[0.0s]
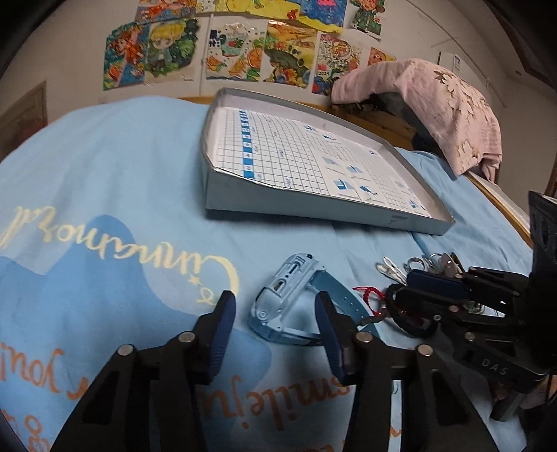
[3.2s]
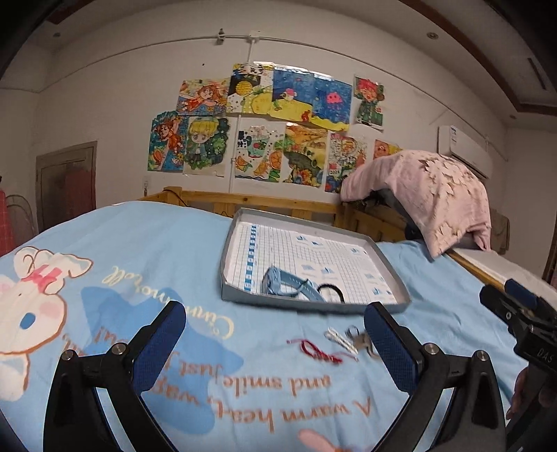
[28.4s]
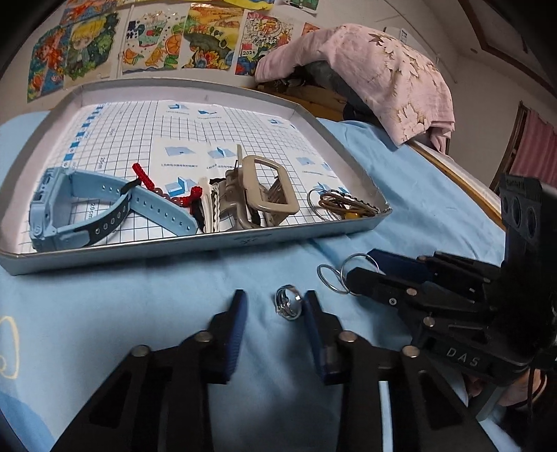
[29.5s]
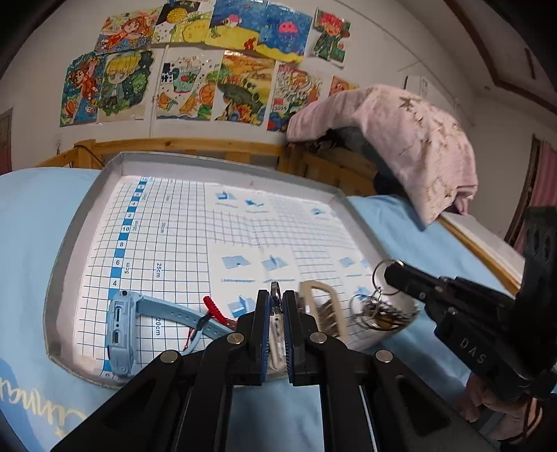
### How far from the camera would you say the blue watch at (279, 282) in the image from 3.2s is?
30.6 centimeters.

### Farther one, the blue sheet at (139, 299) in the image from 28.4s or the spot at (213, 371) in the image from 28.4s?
The blue sheet at (139, 299) in the image from 28.4s.

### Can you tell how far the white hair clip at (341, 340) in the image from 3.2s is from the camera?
27.1 centimeters.

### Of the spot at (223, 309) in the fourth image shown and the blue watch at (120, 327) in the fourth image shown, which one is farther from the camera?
The spot at (223, 309) in the fourth image shown.

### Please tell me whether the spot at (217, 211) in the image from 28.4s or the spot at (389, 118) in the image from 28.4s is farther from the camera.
The spot at (389, 118) in the image from 28.4s.

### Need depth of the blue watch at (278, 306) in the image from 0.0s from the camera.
10.2 centimeters.

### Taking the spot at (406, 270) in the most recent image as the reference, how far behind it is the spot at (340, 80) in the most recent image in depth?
76.8 centimeters.

